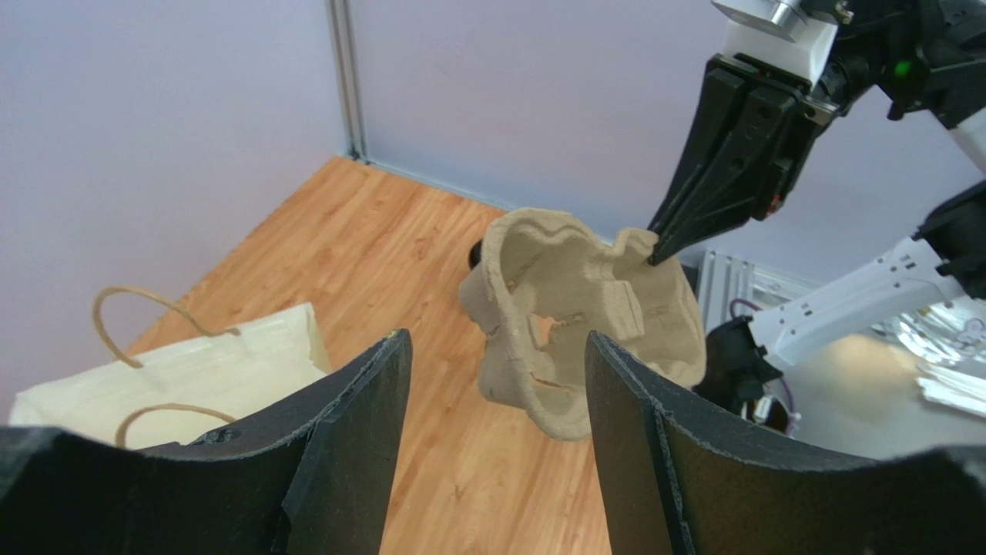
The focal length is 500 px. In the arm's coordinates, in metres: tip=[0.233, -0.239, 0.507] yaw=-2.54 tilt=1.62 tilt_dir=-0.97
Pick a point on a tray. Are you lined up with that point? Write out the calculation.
Tray: at (578, 312)
Going straight down, the gripper lands: below the image
Offset right in the image ≈ 0.048 m
Offset up in the image ≈ 0.084 m
Image right, in the arm's axes = (cos(yaw), sin(yaw)) = (cos(-2.54), sin(-2.54)) = (-0.824, -0.566)
Image up, in the arm's axes = (-sin(yaw), cos(yaw)) = (0.566, -0.824)
Move = offset right × image right + offset up × image up = 0.048 × (-0.824, -0.566) + 0.084 × (0.566, -0.824) = (0.008, -0.096) m
Goal = tip + move = (0.233, -0.239) + (0.008, -0.096) = (0.241, -0.335) m
Length of the move = √(0.008² + (-0.096)²) = 0.096 m
Lined up (within 0.02 m)? 0.096 ≥ 0.02, so no
